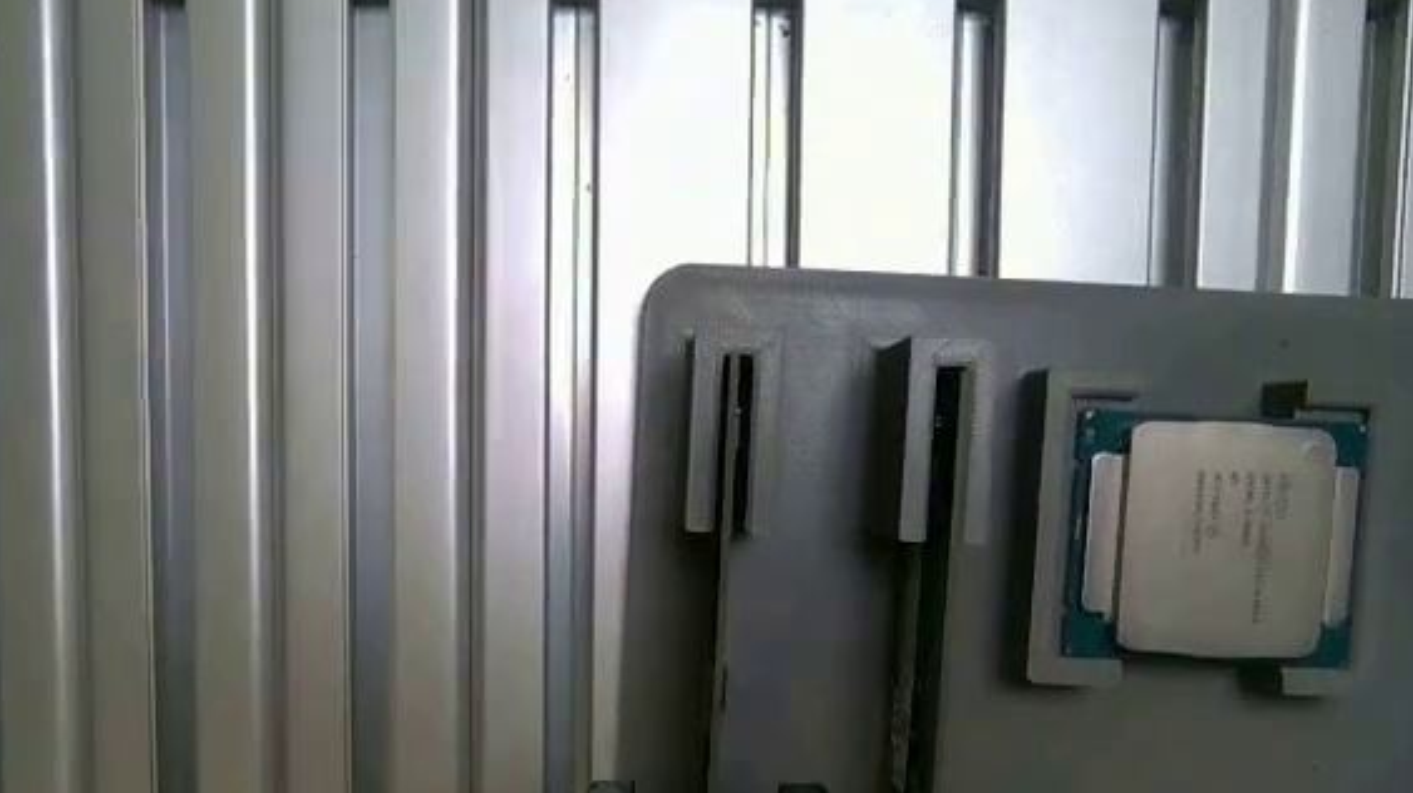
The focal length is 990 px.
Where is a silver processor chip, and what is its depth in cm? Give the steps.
Pixel: (1228, 500)
Edge pixels: (1219, 655), (1232, 422)
Size in the image = √((1232 - 1219)² + (655 - 422)²) = 233 px
True size ≈ 4.2 cm
Distance from the camera = focal length · true size / size in the image = 990 · 4.2 / 233 = 17.8 cm
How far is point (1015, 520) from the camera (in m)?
0.19
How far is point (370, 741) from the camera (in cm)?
20.0
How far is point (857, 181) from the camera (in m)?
0.19
